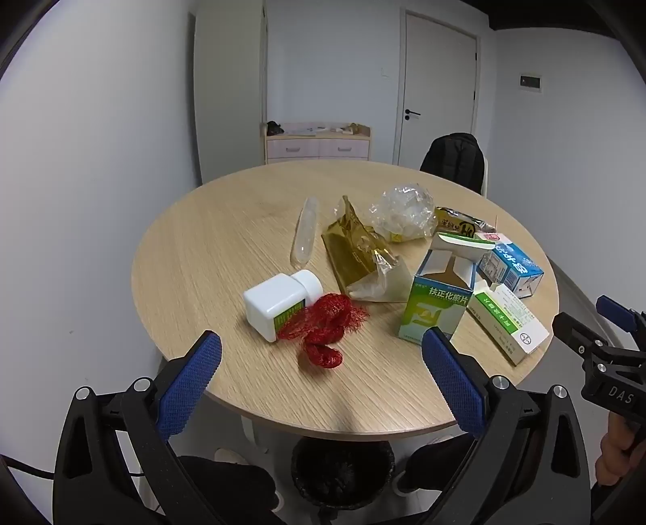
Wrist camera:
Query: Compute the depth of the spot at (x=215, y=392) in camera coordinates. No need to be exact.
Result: 165 mm from the camera.
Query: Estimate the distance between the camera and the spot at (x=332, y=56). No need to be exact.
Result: About 1606 mm.
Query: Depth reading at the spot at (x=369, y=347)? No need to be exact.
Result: Approximately 206 mm.
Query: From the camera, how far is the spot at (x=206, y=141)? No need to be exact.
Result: It's roughly 1186 mm from the lens.
